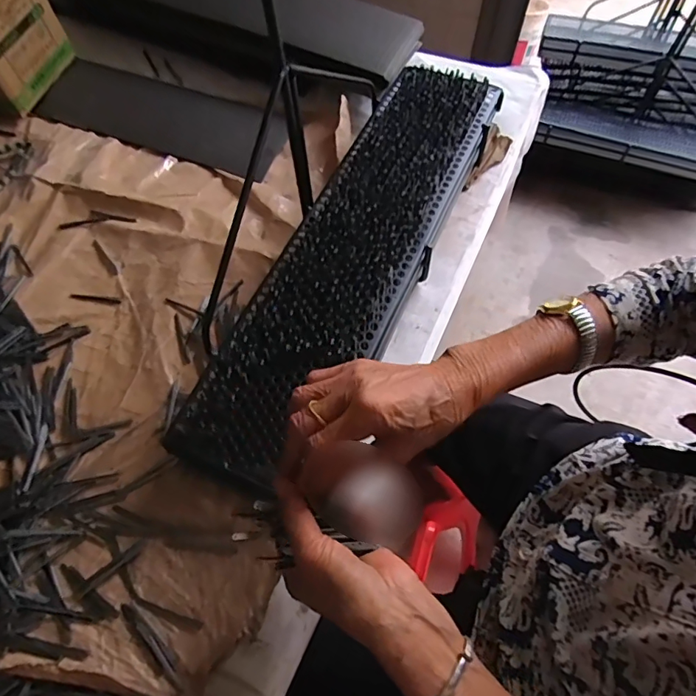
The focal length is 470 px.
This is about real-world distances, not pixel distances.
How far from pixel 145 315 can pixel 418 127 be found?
41.0 cm

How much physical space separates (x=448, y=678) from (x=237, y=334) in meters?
0.329

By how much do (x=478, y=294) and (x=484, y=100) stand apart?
0.714m

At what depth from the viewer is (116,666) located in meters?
0.398

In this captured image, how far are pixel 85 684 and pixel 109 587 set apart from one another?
0.072 m

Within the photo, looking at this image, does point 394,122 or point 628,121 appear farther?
point 628,121

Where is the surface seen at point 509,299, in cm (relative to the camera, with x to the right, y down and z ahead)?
(44.3, -13.2, 129.2)

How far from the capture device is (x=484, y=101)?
0.630 metres

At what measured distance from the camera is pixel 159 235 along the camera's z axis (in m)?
0.603

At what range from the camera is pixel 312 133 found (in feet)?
2.338

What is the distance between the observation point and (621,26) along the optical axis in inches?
53.90

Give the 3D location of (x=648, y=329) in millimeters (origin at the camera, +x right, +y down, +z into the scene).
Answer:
(236, -15, 371)

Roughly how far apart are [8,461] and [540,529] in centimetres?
53.0

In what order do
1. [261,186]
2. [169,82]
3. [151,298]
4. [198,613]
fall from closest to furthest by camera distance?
[198,613] → [151,298] → [261,186] → [169,82]

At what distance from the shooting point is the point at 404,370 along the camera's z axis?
1.108 feet

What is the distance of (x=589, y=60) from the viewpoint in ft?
4.361

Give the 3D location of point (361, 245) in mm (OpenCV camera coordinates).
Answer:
(15, -110, 505)

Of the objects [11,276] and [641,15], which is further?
[641,15]

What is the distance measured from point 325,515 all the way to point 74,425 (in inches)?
12.37

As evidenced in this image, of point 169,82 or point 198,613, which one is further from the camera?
point 169,82

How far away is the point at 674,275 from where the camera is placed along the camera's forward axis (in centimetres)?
37.5

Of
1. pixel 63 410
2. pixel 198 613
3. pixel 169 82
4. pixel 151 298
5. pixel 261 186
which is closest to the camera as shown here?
pixel 198 613

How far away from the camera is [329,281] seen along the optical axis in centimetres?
48.4
